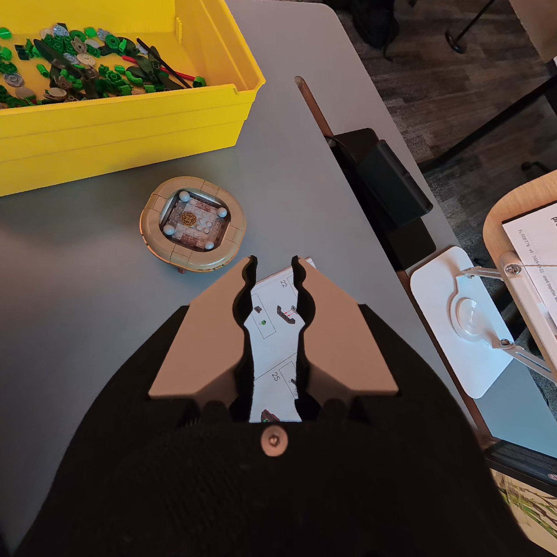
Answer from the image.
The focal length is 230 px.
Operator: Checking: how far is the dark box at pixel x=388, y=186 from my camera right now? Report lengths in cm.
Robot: Approx. 36.3 centimetres
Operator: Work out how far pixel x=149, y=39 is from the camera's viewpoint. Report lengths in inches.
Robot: Approx. 12.4 inches
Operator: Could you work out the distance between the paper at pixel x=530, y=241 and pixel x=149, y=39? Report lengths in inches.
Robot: Approx. 20.5 inches
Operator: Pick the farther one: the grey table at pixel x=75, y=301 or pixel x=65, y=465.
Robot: The grey table at pixel x=75, y=301
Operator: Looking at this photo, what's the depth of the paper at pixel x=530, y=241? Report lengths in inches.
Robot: Approx. 9.4 inches
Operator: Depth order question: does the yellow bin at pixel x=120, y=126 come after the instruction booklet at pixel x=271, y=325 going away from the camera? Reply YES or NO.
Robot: NO
